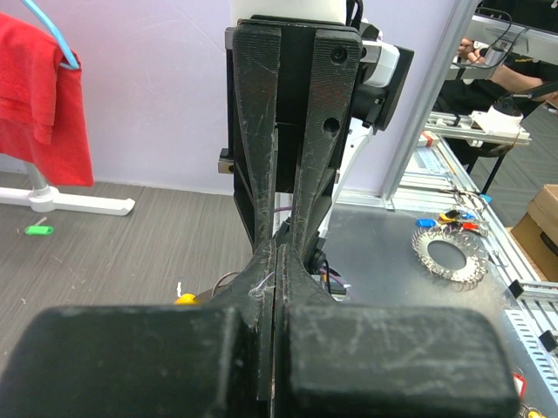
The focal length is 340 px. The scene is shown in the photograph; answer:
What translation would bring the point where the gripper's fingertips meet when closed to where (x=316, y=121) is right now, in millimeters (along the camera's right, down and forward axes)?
(20, -60, 15)

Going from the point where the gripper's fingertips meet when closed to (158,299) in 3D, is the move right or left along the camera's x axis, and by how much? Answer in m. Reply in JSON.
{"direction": "left", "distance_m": 0.206}

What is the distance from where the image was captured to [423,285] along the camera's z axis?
683mm

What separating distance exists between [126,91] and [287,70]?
2.168ft

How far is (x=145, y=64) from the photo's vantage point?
680 millimetres

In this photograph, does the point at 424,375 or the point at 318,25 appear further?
the point at 318,25

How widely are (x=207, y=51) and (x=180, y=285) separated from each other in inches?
17.71

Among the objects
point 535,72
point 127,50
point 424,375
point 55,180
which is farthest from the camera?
point 535,72

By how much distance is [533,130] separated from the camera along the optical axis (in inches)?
137.70

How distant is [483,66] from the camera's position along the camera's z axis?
0.812m

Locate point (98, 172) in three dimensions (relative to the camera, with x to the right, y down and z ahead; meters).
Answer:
(-0.445, -0.093, 0.839)

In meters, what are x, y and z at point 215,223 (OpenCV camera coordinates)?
(-0.137, 0.028, 0.745)

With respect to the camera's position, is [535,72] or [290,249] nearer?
[290,249]

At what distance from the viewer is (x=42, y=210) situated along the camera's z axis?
27.55 inches

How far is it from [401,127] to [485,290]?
0.388 meters

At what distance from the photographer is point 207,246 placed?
69.2cm

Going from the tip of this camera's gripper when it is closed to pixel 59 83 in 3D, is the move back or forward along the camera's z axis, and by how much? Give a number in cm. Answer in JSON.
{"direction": "forward", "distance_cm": 32.6}

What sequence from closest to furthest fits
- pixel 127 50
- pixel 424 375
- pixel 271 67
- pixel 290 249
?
pixel 424 375 → pixel 290 249 → pixel 271 67 → pixel 127 50

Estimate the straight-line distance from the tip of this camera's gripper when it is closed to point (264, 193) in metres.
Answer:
0.029

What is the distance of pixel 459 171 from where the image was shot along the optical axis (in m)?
1.038

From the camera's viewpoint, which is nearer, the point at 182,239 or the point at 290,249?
the point at 290,249

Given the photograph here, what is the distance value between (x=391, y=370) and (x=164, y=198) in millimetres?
800

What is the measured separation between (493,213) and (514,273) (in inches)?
8.34

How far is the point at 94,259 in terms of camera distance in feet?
2.068

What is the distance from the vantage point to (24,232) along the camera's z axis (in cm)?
65.8

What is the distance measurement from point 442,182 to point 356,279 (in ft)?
1.615

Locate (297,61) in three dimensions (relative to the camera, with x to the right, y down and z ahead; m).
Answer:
(0.009, -0.073, 0.166)
